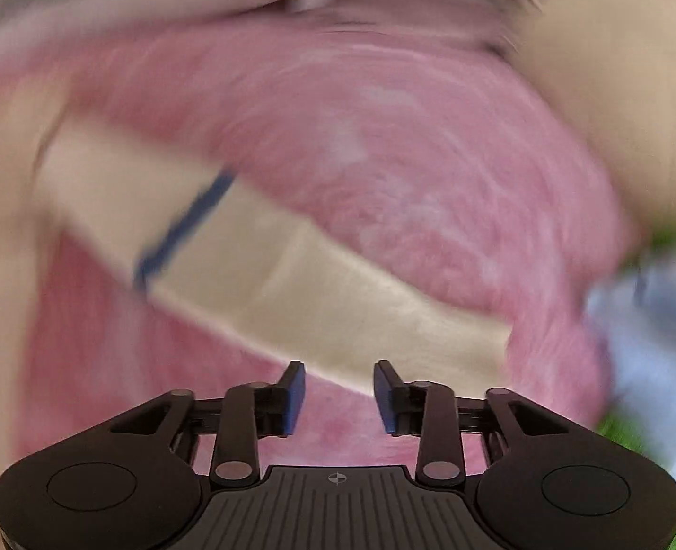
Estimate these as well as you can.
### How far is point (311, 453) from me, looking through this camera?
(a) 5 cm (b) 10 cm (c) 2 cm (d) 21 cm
d

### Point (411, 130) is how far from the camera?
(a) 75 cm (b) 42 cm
b

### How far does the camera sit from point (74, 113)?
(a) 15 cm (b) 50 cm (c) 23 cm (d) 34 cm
d

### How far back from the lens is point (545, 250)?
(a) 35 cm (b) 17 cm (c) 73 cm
a

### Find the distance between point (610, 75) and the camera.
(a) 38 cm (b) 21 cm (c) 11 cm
a

